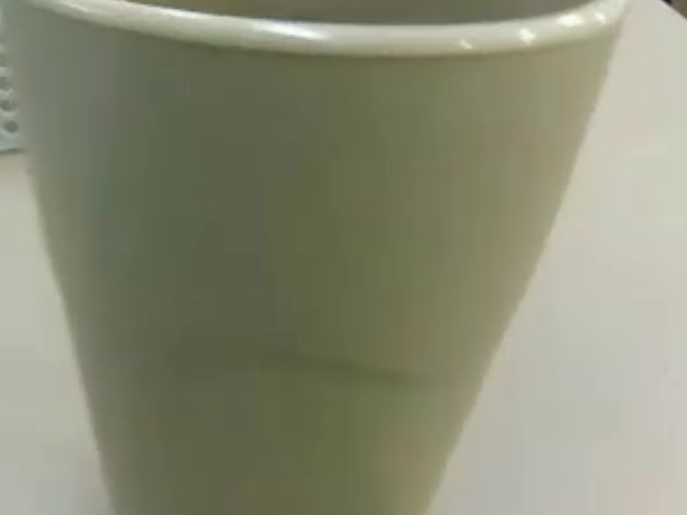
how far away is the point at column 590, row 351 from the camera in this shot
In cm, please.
28.2 cm
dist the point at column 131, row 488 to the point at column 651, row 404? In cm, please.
18.7 cm
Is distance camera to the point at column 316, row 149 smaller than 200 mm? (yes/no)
Yes
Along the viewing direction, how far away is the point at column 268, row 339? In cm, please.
10.3 cm
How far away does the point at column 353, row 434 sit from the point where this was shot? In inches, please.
4.6 in
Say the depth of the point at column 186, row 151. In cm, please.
8.6 cm
